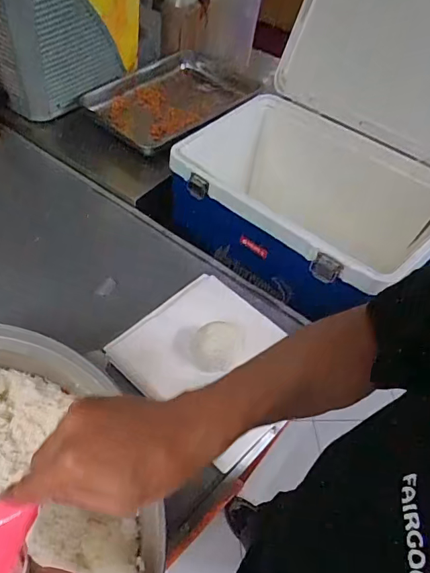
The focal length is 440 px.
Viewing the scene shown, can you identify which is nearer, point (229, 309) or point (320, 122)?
point (229, 309)

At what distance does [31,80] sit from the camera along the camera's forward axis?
3.476 ft

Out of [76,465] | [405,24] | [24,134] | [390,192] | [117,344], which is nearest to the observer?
[76,465]

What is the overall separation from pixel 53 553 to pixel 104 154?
2.713 ft

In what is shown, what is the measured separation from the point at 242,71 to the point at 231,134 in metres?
0.28

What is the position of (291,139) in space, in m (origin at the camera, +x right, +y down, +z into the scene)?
(0.150, -0.303, 1.063)

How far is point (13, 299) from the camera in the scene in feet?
2.65

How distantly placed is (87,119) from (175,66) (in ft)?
1.07

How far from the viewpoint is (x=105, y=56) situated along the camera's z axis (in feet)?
3.69

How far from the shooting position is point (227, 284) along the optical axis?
0.85 metres

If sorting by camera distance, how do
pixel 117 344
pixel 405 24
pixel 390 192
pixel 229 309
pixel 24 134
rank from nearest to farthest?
1. pixel 117 344
2. pixel 229 309
3. pixel 405 24
4. pixel 24 134
5. pixel 390 192

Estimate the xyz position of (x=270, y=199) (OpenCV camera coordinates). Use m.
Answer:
(0.123, -0.201, 1.187)

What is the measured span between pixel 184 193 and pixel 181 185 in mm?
17

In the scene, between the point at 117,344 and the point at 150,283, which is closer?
the point at 117,344

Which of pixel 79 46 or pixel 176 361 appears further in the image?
pixel 79 46

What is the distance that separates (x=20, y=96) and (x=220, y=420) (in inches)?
41.15

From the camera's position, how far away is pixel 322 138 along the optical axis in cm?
105.7

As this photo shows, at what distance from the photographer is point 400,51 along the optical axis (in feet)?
3.24

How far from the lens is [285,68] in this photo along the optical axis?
1.18 metres

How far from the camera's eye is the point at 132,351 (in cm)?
71.0

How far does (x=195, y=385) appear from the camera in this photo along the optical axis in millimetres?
719

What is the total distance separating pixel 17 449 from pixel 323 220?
0.99 metres

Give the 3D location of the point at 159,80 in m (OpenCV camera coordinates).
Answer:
(-0.161, -0.528, 1.256)
